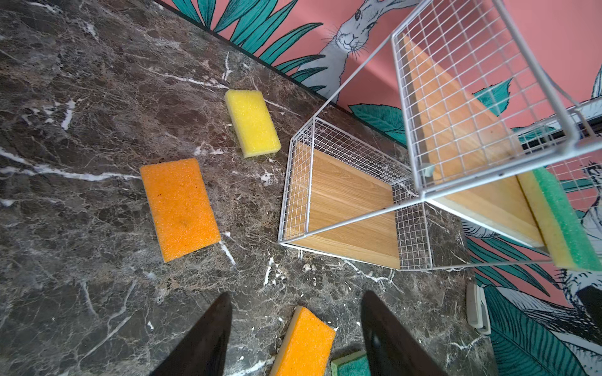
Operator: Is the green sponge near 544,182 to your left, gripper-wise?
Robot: No
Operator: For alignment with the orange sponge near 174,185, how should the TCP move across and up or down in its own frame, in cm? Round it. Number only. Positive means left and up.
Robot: (16, -4)
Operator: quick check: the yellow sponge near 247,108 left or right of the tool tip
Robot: left
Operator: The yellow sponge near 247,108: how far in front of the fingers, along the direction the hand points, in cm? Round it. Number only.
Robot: 33
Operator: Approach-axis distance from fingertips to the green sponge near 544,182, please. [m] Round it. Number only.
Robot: 0.18
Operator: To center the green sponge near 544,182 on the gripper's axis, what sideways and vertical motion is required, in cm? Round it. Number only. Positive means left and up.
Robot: (-33, -4)
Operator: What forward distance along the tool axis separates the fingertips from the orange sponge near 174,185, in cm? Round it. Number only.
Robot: 18
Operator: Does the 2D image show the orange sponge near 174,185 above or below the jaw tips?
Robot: Above
